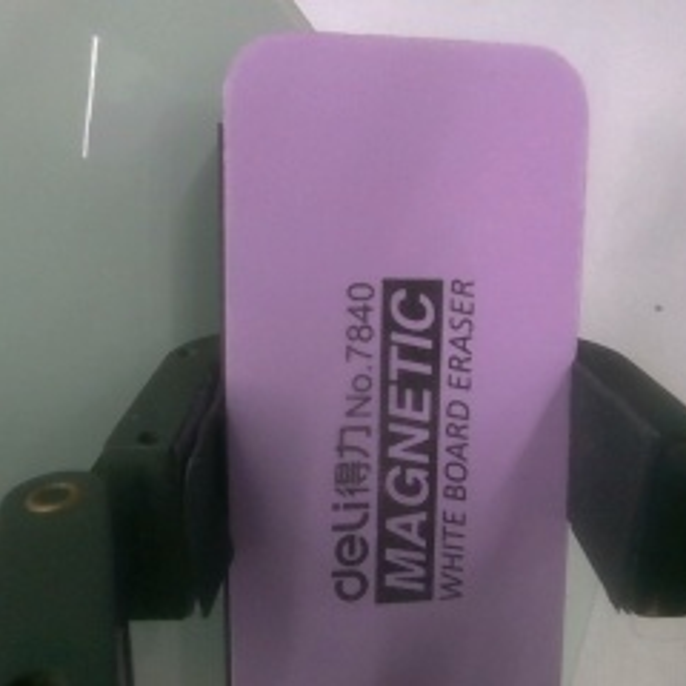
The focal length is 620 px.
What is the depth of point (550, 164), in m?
0.082
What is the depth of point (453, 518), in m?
0.085
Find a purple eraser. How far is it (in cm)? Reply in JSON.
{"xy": [407, 141], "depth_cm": 7.9}
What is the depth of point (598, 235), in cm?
31.2
